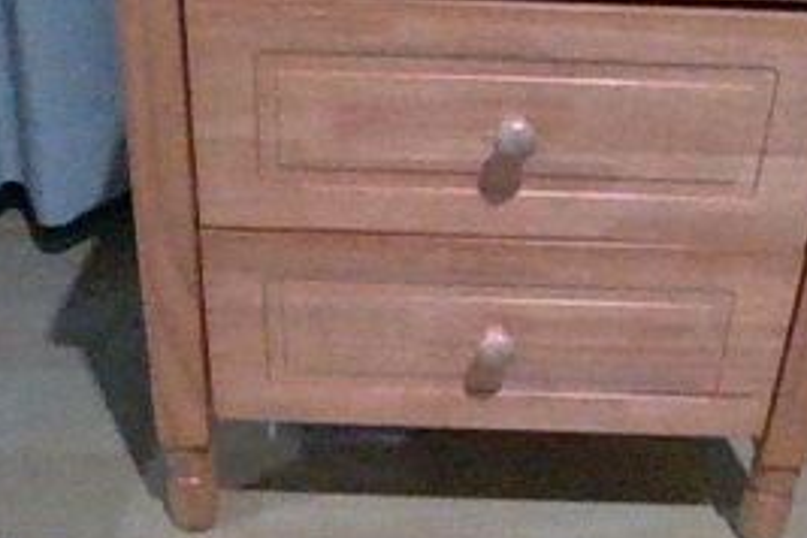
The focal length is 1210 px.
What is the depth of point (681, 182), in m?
0.699
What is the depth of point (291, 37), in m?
0.657
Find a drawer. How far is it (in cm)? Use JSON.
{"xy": [355, 113], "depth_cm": 67.8}
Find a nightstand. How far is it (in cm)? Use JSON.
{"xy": [521, 43], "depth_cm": 65.8}
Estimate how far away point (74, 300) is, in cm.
116.1
